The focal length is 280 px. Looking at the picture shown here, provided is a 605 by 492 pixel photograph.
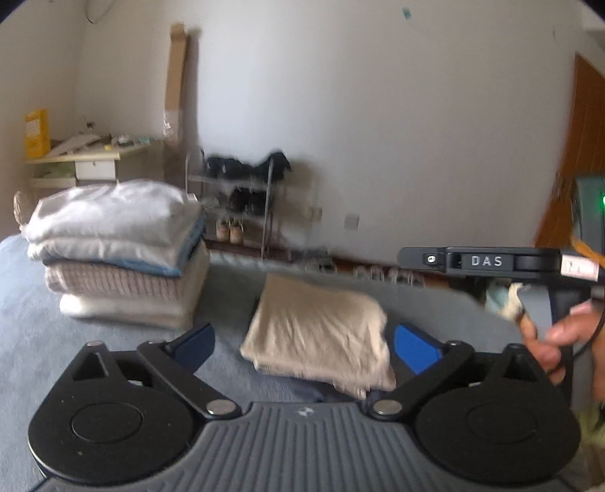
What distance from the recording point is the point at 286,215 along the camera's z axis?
1566 mm

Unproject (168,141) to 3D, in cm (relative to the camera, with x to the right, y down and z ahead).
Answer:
(-75.8, -64.6, 132.7)

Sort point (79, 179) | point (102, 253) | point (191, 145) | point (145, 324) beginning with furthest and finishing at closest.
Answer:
point (191, 145) > point (79, 179) > point (145, 324) > point (102, 253)

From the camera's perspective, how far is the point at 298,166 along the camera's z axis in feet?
4.753

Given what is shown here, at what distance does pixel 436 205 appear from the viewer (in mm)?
1524

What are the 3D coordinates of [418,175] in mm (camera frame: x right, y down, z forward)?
(636, -470, 1444)

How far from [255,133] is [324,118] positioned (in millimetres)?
377

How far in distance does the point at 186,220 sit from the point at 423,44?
5.058 ft

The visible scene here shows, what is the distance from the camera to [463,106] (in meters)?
1.242

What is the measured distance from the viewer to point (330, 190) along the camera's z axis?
1.501m

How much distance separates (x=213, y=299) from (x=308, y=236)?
1.121 m

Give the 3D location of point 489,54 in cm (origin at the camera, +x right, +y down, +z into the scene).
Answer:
(110.0, -122.2, 107.0)

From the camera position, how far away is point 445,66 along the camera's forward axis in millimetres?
1147

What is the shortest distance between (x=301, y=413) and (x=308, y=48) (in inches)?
62.08

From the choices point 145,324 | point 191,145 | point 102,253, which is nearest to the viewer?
point 102,253

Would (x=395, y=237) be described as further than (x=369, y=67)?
Yes

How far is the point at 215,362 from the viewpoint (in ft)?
1.330

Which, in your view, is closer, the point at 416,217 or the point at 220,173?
the point at 220,173

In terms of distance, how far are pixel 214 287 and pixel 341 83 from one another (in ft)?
4.049

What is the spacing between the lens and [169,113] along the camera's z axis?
1269 mm

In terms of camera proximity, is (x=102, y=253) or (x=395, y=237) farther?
(x=395, y=237)

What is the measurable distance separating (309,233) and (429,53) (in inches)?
50.17

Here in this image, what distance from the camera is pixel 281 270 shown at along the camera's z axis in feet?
2.232
